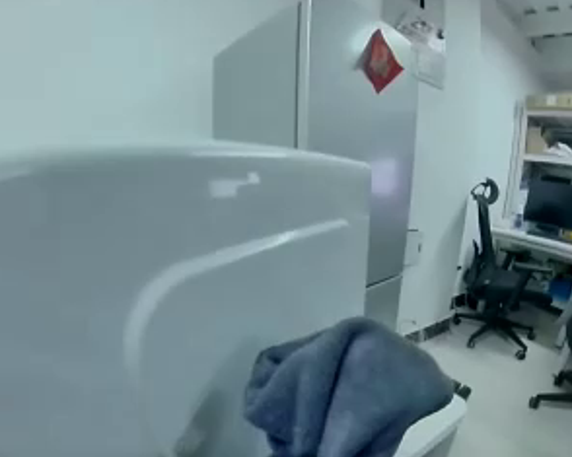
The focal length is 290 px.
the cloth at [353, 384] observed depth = 9 cm
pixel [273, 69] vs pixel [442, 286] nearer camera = pixel [273, 69]
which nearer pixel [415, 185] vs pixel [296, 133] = pixel [296, 133]
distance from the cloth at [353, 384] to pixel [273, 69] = 89 cm
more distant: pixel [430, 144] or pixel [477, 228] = pixel [477, 228]
